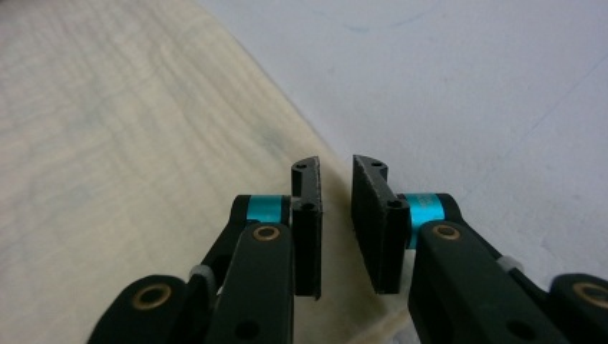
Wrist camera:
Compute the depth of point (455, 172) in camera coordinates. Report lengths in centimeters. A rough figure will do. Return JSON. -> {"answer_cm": 12}
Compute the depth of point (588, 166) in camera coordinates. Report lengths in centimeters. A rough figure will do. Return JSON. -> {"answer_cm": 11}
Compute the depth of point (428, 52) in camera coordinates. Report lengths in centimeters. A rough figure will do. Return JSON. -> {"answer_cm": 14}
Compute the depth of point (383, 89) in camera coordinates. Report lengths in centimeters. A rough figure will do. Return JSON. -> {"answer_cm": 14}
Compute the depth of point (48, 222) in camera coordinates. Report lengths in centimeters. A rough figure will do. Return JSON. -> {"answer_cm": 14}
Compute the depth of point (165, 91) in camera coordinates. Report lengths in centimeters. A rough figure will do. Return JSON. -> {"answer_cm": 16}
